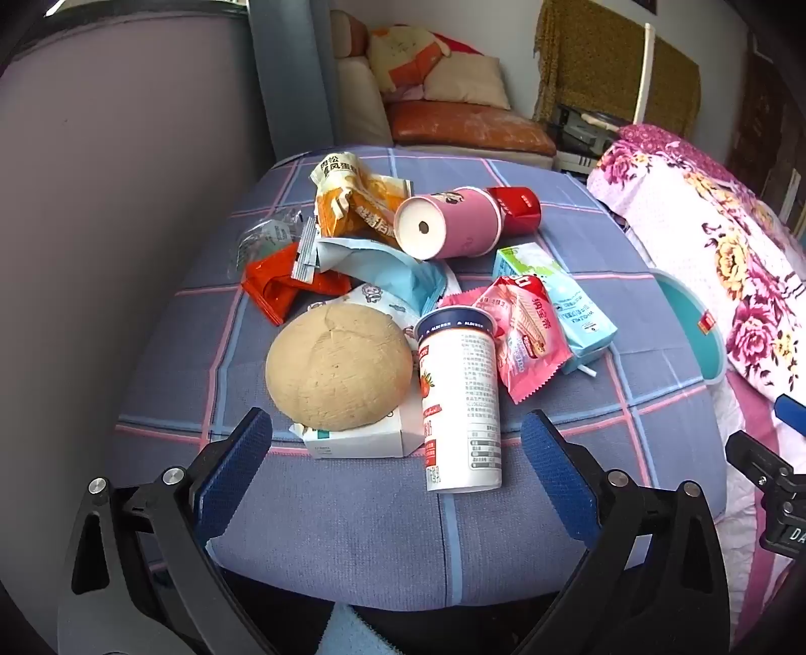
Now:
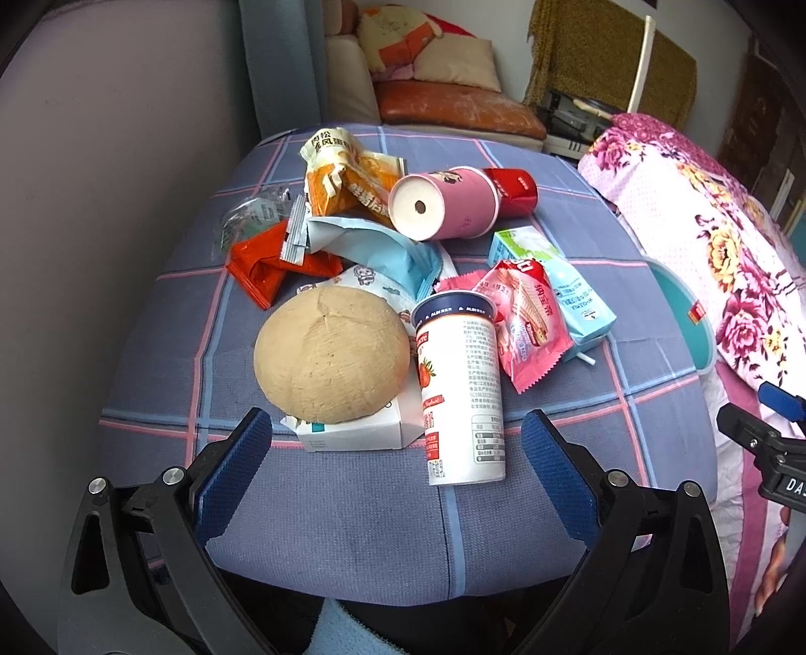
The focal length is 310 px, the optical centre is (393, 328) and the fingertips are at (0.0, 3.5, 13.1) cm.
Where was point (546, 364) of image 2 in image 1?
[543, 375]
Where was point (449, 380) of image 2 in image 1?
[447, 391]
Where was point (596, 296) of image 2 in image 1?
[597, 309]
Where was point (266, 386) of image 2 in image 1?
[276, 395]
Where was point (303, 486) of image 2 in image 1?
[307, 491]
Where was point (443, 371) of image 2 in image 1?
[441, 382]
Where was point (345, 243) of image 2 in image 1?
[353, 262]
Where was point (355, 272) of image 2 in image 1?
[363, 291]
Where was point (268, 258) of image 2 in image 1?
[281, 276]
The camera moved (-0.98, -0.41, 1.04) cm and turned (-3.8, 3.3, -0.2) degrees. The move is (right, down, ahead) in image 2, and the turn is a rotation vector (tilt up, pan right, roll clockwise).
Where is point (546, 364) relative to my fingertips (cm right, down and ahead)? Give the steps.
In image 1: (543, 375)
Lens distortion: small
With the camera's turn undone = (543, 375) rotated by (3.8, -3.3, 0.2) degrees = (520, 354)
Parallax in x = 520 - 546 = -26 px
Pixels from centre = 520 - 393 = 127 px
Depth = (focal length * move right - pixels from centre * move ahead) / parallax = (310 * (-0.98) - 127 * 1.04) / (-26) = (-303.8 - 132.08) / (-26) = -435.88 / (-26) = 16.8 cm
Right of the camera ≈ 9.1 cm
Down from the camera ≈ 2.2 cm
Offset = (right, down, depth) - fingertips = (9.1, 2.2, 16.8) - (0.0, 3.5, 13.1) = (9.1, -1.3, 3.7) cm
Between the fingers? no
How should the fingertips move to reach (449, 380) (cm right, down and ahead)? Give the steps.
In image 1: (447, 391)
Lens distortion: small
With the camera's turn undone = (447, 391) rotated by (3.8, -3.3, 0.2) degrees = (428, 370)
Parallax in x = 428 - 449 = -21 px
Pixels from centre = 428 - 393 = 35 px
Depth = (focal length * move right - pixels from centre * move ahead) / parallax = (310 * (-0.98) - 35 * 1.04) / (-21) = (-303.8 - 36.4) / (-21) = -340.2 / (-21) = 16.2 cm
Right of the camera = (x - centre x) * depth / focal length = (449 - 393) * 16.2 / 310 = 2.9 cm
Down from the camera = (y - centre y) * depth / focal length = (380 - 328) * 16.2 / 310 = 2.7 cm
Offset = (right, down, depth) - fingertips = (2.9, 2.7, 16.2) - (0.0, 3.5, 13.1) = (2.9, -0.8, 3.1) cm
Between the fingers? no
